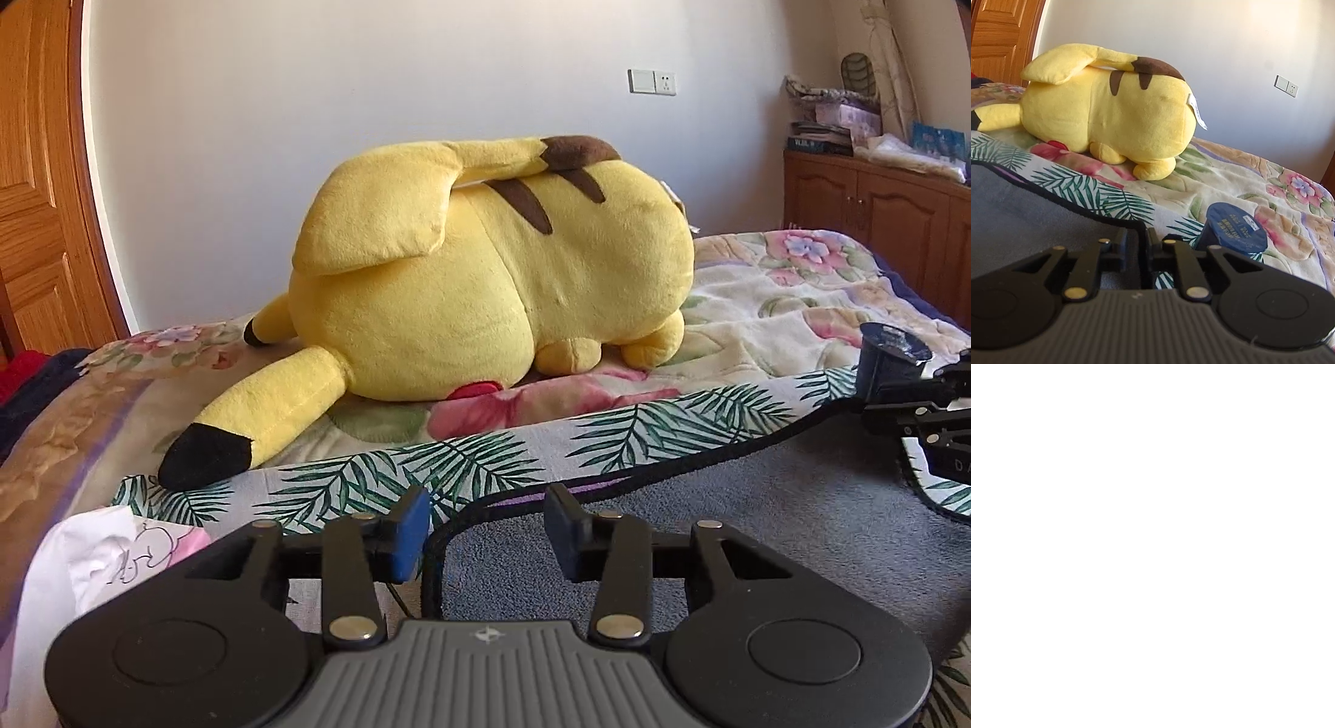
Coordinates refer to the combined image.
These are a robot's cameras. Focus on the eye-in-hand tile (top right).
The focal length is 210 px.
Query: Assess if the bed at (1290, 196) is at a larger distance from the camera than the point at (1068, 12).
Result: no
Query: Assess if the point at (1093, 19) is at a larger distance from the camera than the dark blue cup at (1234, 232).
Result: yes
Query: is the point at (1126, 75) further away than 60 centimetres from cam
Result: no
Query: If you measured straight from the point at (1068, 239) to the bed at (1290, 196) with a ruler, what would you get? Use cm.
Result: 56.9 centimetres
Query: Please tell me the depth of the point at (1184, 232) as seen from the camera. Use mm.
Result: 245 millimetres
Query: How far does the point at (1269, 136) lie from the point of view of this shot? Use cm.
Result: 119.9 centimetres
